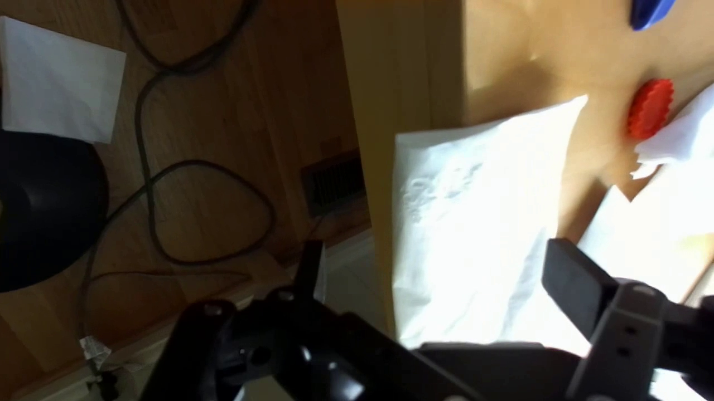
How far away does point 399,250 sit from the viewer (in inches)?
6.11

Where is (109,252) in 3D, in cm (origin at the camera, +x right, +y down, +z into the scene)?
(-45.9, 9.1, 75.1)

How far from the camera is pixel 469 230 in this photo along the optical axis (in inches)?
6.33

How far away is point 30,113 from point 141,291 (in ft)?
1.215

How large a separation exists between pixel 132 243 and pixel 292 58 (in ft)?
1.528

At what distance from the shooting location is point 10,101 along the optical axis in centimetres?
59.3

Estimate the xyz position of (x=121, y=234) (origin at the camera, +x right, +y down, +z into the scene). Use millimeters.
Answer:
(-437, 57, 752)

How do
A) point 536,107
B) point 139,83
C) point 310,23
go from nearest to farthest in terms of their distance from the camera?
1. point 536,107
2. point 139,83
3. point 310,23

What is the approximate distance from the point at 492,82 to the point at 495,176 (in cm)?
3.4

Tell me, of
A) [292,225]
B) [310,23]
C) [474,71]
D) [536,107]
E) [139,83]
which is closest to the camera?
[474,71]

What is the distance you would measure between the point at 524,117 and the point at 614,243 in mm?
140

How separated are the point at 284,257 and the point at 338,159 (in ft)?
0.860

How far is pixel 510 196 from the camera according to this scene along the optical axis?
164 mm

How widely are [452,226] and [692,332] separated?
2.95 inches

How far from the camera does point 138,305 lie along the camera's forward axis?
0.814 m

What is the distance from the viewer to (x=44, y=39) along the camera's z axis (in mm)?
605

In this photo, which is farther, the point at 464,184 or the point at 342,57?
the point at 342,57

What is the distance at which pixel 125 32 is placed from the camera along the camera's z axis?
2.150 ft

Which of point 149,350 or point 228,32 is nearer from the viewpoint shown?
point 228,32

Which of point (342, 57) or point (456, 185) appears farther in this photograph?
point (342, 57)

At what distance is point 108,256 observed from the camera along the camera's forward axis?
0.752 metres

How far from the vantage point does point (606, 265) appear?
242mm

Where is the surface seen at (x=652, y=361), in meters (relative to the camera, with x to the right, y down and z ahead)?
(0.059, 0.032, 0.083)
